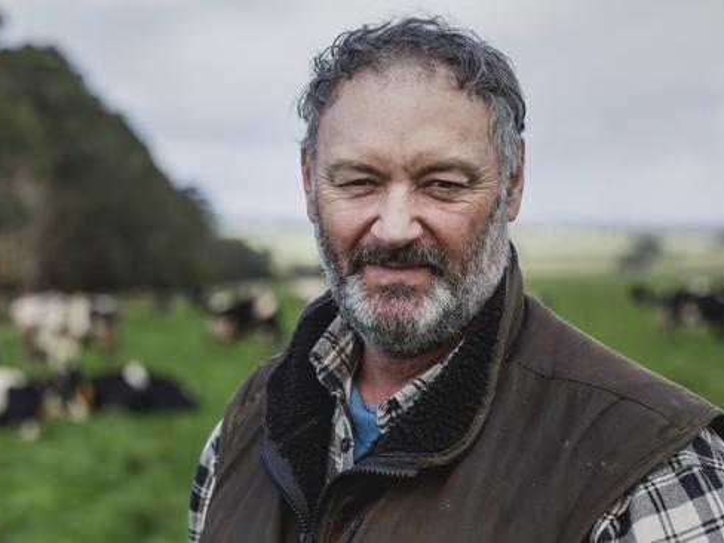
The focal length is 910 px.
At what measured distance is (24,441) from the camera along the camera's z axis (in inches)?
409

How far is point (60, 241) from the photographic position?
43.0m

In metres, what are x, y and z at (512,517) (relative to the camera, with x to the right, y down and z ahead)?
(0.25, 0.41, 1.53)

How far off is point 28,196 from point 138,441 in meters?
28.6

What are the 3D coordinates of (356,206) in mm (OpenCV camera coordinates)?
(-10, -129, 1827)

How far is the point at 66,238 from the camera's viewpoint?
142ft

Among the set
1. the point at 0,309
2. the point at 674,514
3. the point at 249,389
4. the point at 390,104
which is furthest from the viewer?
the point at 0,309

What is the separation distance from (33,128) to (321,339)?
91.4ft

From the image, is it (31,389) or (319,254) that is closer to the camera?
(319,254)

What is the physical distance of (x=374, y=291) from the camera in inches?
73.4

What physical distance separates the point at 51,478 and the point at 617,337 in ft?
57.1

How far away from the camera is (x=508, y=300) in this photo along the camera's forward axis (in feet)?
5.91

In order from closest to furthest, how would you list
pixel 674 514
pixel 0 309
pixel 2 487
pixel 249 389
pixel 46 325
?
pixel 674 514 → pixel 249 389 → pixel 2 487 → pixel 46 325 → pixel 0 309

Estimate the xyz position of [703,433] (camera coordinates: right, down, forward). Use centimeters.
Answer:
(58, 28, 157)

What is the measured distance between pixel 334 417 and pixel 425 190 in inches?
22.2

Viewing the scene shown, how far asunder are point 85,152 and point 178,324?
13.6 metres

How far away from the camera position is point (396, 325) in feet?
6.09

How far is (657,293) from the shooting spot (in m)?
41.7

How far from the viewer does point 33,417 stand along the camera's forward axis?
36.1 feet

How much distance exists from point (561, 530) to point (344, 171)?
0.78 meters

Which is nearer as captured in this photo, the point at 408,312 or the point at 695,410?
the point at 695,410

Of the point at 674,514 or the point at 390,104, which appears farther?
the point at 390,104

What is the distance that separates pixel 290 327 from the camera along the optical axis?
87.8 feet
